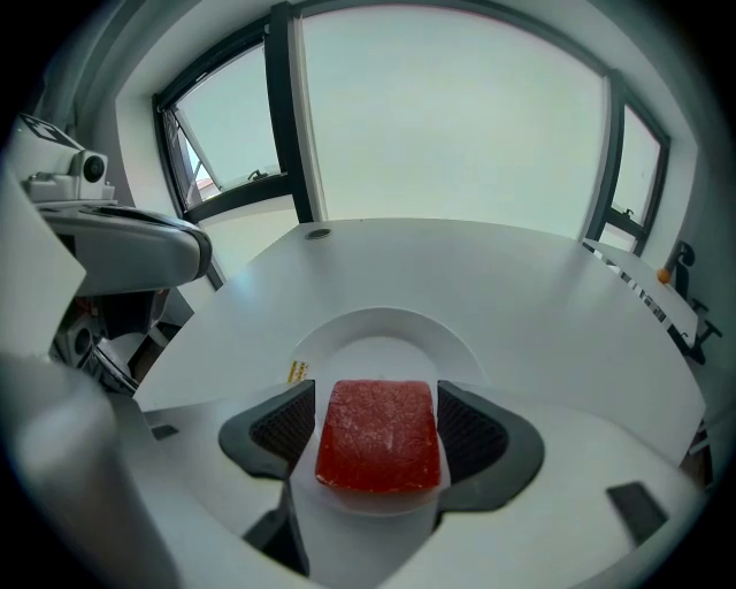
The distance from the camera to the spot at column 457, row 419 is 6.4cm.
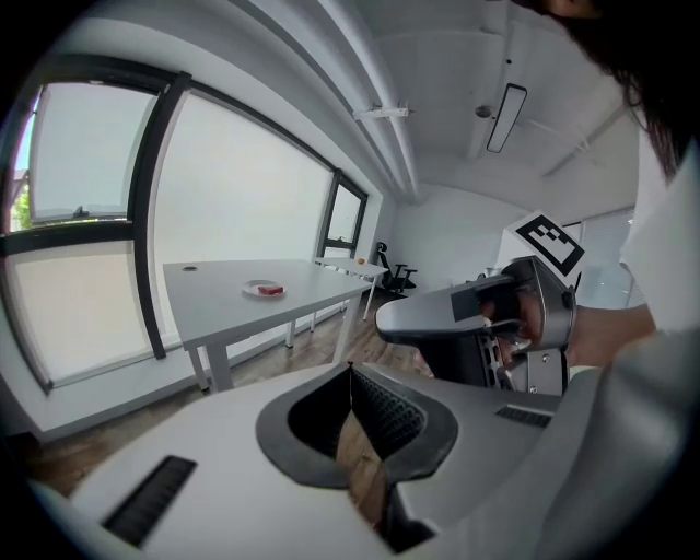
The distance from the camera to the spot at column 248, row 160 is 83.1cm.
